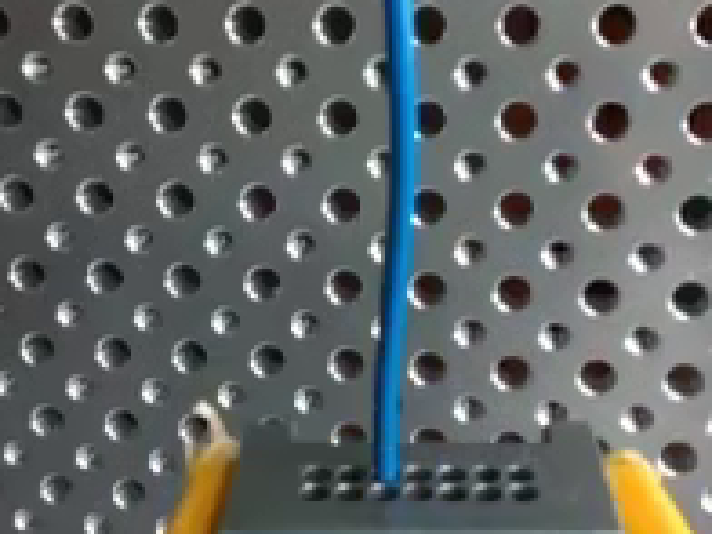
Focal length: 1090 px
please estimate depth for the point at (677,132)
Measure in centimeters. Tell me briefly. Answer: Estimated at 23.6 centimeters.
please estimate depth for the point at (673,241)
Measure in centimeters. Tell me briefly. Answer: Estimated at 24.3 centimeters.
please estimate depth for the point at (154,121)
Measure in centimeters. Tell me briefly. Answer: Estimated at 25.8 centimeters.
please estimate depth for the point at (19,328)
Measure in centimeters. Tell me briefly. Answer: Estimated at 28.1 centimeters.
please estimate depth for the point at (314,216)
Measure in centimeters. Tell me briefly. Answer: Estimated at 25.7 centimeters.
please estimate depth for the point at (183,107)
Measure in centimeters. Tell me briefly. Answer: Estimated at 25.9 centimeters.
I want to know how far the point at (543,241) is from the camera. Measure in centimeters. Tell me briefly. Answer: Approximately 24.9 centimeters.
